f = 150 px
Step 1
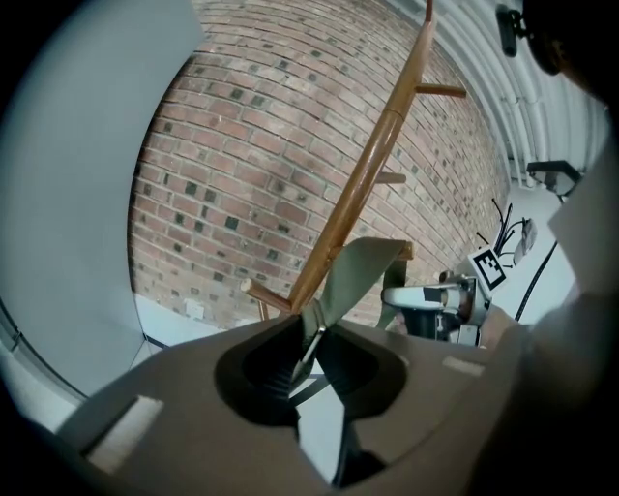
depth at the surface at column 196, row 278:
51.4 cm
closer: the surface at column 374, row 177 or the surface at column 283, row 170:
the surface at column 374, row 177
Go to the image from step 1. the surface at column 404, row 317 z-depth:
17.3 cm
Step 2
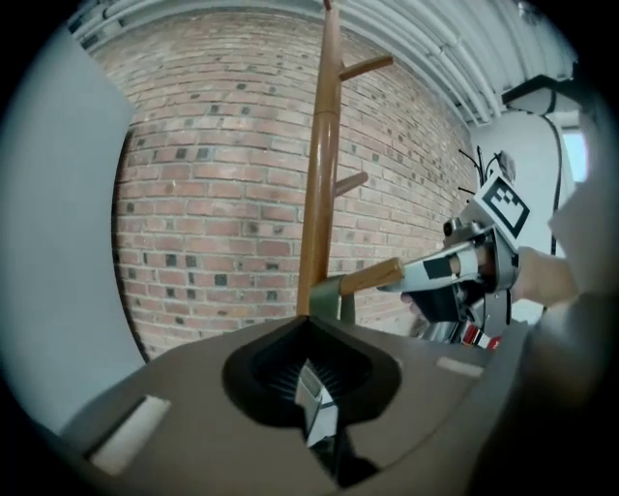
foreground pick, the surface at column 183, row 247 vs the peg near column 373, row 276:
the peg near column 373, row 276
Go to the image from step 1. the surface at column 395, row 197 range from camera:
54.1 cm
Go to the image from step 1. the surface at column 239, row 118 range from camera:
34.6 cm
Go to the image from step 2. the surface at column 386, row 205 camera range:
59.3 cm
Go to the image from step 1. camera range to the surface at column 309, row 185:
47.0 cm
